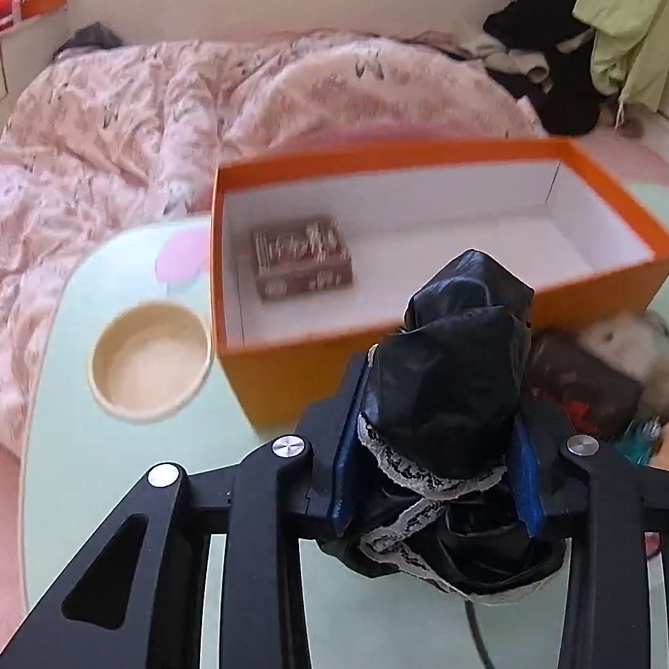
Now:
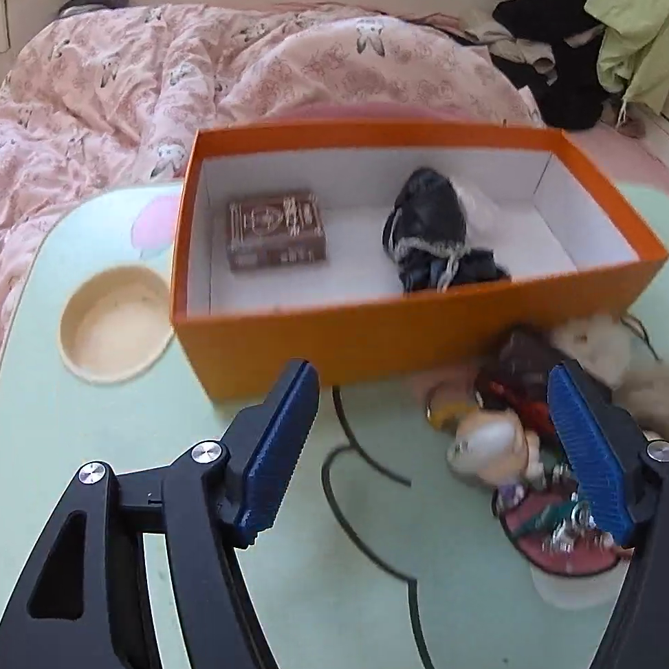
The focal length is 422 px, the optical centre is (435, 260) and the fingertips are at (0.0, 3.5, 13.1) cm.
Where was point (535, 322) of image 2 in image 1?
[561, 327]
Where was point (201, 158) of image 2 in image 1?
[223, 191]
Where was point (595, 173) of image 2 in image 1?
[602, 177]
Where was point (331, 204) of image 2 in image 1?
[352, 229]
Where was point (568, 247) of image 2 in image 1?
[585, 251]
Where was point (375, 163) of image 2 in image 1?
[390, 185]
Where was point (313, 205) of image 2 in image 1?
[337, 231]
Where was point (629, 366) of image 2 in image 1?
[655, 360]
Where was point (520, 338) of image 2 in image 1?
[549, 343]
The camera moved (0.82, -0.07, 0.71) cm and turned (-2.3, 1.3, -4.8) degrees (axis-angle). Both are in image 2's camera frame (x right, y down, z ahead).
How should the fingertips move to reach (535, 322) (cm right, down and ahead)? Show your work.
In image 1: (561, 327)
Lens distortion: too large to triangulate
Depth ≈ 20.3 cm
Right of the camera = (x − centre x) × depth / focal length = (535 − 435) × 20.3 / 422 = 4.8 cm
Down from the camera = (y − centre y) × depth / focal length = (322 − 260) × 20.3 / 422 = 3.0 cm
From the fingertips = (right, down, depth) − fingertips = (4.8, 3.0, 20.3) − (0.0, 3.5, 13.1) = (4.8, -0.5, 7.2) cm
Between the fingers? no
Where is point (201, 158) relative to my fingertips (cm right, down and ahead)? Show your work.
In image 1: (223, 191)
Lens distortion: too large to triangulate
Depth ≈ 20.5 cm
Right of the camera ≈ -13.1 cm
Down from the camera ≈ -5.7 cm
From the fingertips = (right, down, depth) − fingertips = (-13.1, -5.7, 20.5) − (0.0, 3.5, 13.1) = (-13.1, -9.2, 7.4) cm
Between the fingers? no
